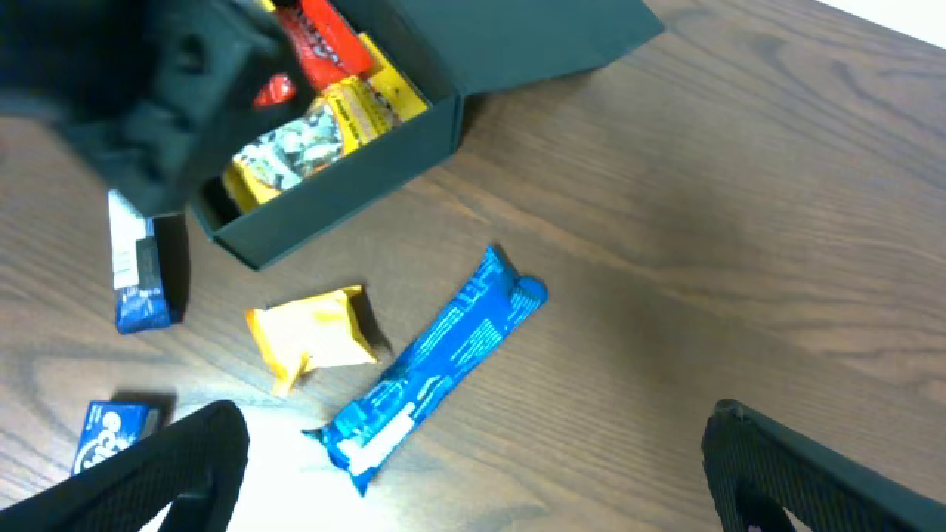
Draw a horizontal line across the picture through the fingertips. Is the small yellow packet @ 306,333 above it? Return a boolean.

true

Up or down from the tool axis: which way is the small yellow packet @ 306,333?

down

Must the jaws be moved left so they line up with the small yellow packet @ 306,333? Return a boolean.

true

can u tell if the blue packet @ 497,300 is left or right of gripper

right

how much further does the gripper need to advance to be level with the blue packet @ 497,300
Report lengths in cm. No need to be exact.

22 centimetres

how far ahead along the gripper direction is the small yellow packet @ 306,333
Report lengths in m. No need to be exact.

0.20 metres

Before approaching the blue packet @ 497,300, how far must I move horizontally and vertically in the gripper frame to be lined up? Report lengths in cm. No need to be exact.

right by 2 centimetres; down by 9 centimetres

